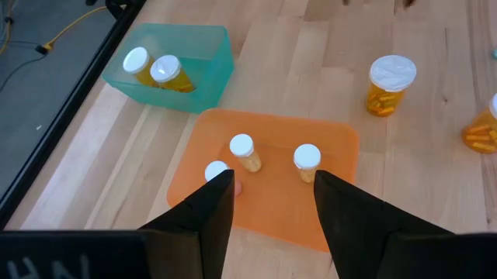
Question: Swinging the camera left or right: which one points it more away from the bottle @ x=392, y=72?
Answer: Left.

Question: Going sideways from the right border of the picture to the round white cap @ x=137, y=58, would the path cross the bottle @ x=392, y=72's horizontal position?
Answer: Yes.

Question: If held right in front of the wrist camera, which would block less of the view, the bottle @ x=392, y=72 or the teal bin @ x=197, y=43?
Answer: The bottle.

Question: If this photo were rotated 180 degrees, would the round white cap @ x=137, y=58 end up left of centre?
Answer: No.

